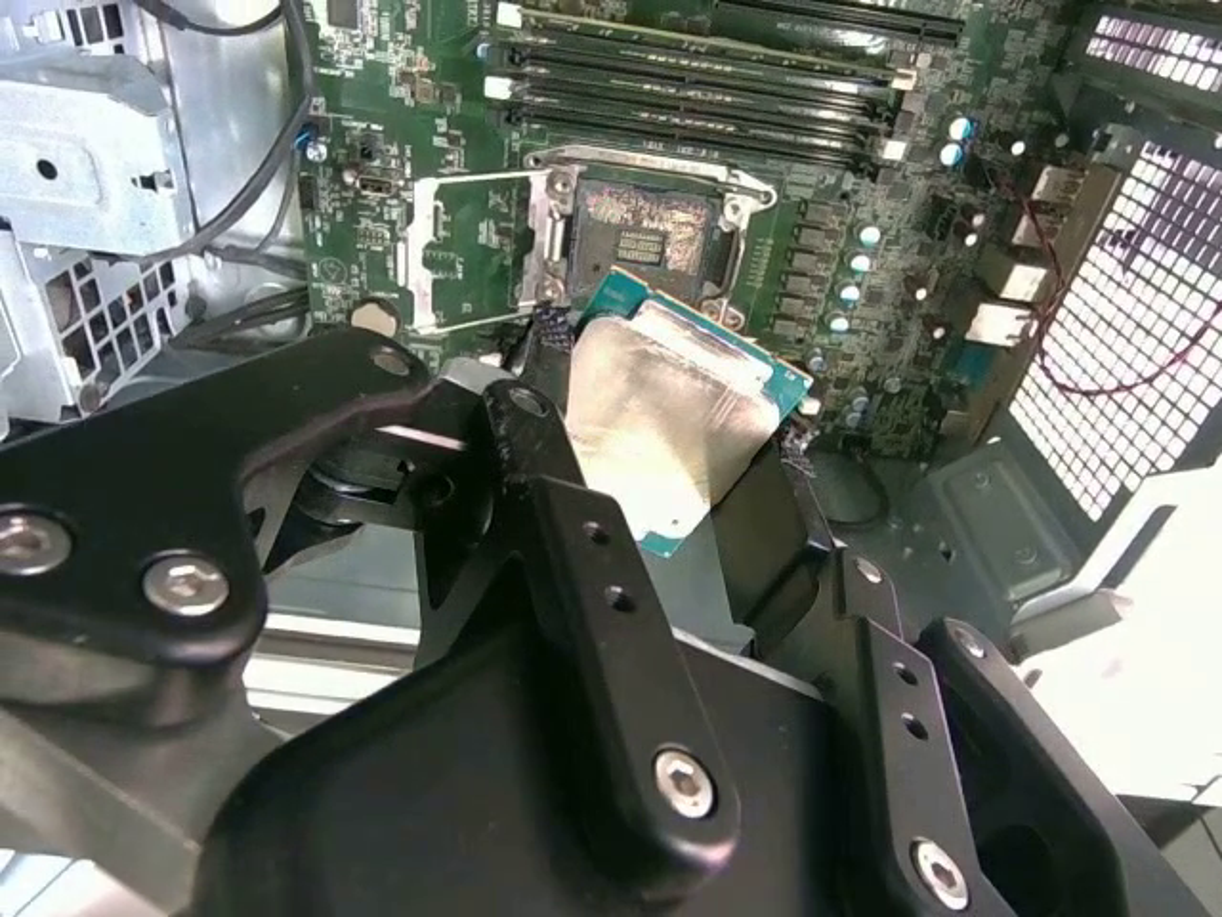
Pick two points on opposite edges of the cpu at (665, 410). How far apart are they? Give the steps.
Real size ≈ 4.1 cm
Edge pixels: (575, 332), (740, 475)
Size in the image = √((740 − 575)² + (475 − 332)²) = 218 px
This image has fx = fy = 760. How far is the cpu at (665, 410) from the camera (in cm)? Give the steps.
Depth = focal length × real size ÷ size in the image = 760 × 4.1 ÷ 218 = 14.3 cm
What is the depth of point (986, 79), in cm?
28.0
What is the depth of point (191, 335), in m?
0.35
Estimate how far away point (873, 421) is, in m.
0.37
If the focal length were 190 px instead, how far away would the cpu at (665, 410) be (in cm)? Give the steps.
Depth = focal length × real size ÷ size in the image = 190 × 4.1 ÷ 218 = 3.6 cm
